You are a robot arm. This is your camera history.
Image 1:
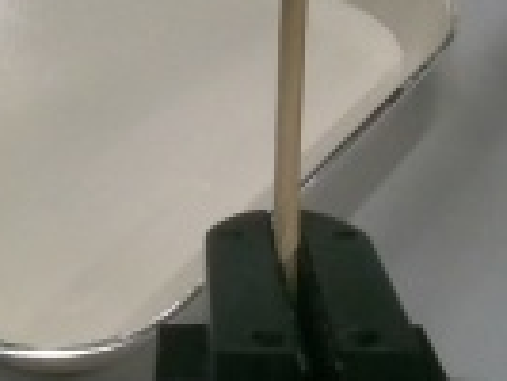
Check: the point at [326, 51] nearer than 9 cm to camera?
no
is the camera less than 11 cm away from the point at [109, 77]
no
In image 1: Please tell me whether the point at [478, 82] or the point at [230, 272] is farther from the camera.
the point at [478, 82]
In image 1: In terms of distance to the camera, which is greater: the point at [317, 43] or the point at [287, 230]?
the point at [317, 43]
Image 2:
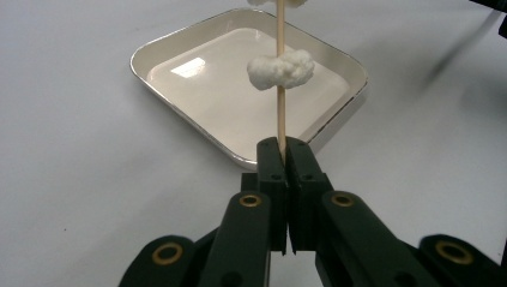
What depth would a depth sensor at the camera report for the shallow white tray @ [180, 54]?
around 23.1 cm
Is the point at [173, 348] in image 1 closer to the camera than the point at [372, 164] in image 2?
yes
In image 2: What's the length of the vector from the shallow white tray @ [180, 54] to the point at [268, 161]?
around 18.2 cm
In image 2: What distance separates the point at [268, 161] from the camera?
around 8.5 cm
